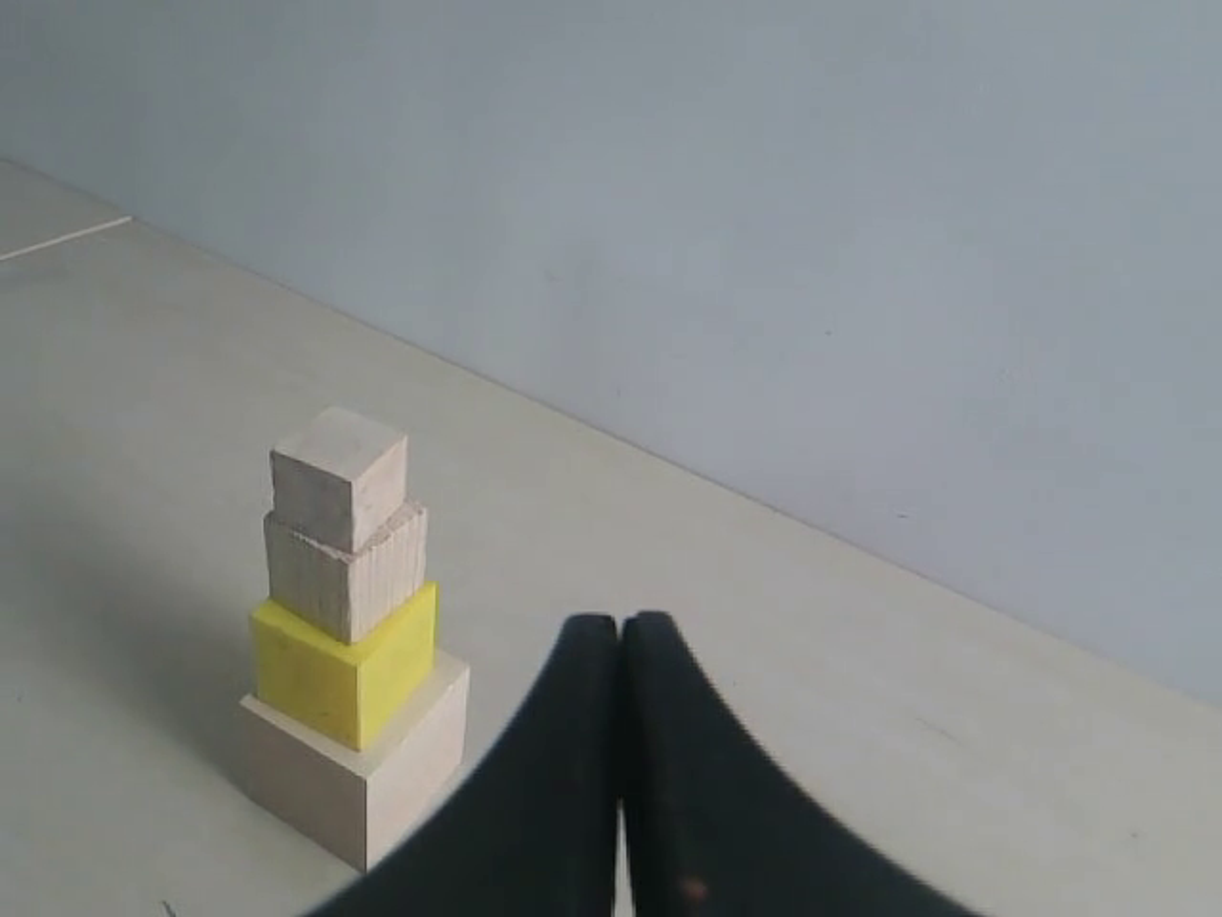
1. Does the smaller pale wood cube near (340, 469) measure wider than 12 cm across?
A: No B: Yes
A: No
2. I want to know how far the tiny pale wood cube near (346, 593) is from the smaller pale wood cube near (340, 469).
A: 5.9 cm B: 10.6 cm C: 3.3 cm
A: 5.9 cm
